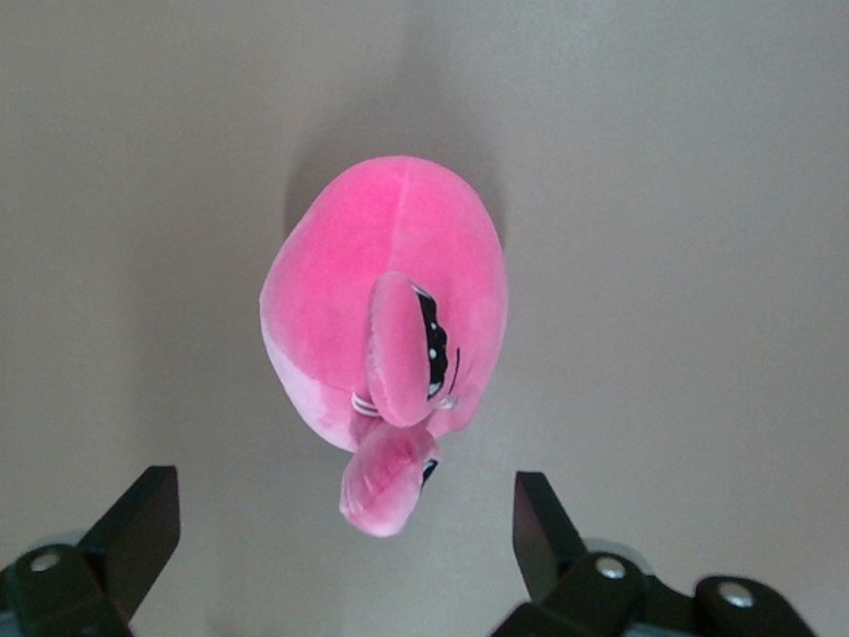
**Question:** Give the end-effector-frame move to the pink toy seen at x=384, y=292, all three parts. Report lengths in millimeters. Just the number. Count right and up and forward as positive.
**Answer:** [+11, +55, +75]

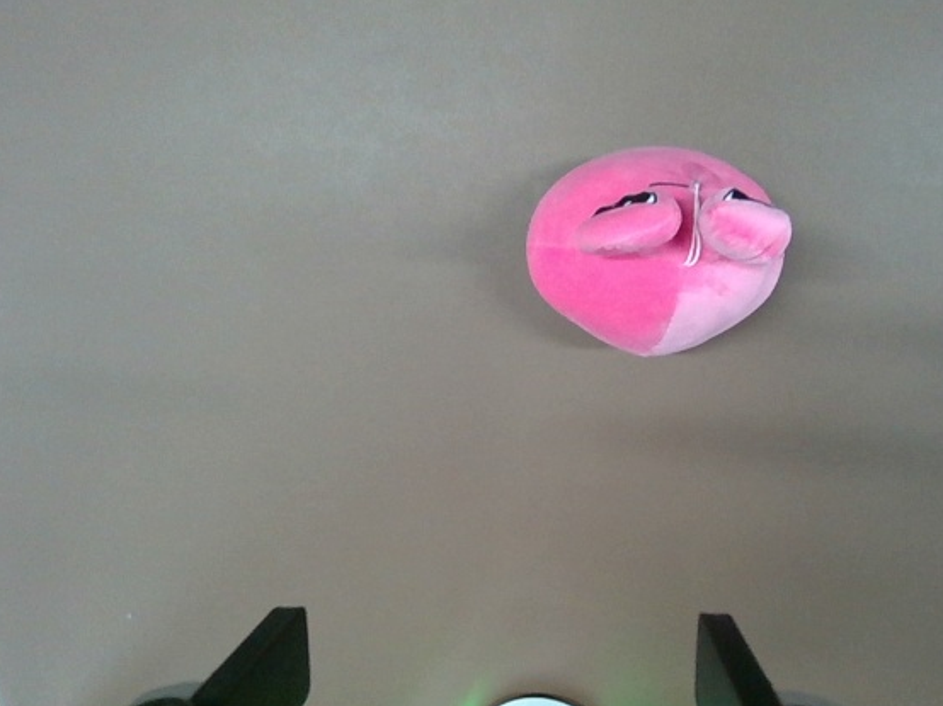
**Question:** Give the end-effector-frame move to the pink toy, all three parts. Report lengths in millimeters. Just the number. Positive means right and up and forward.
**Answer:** [+72, +135, +222]

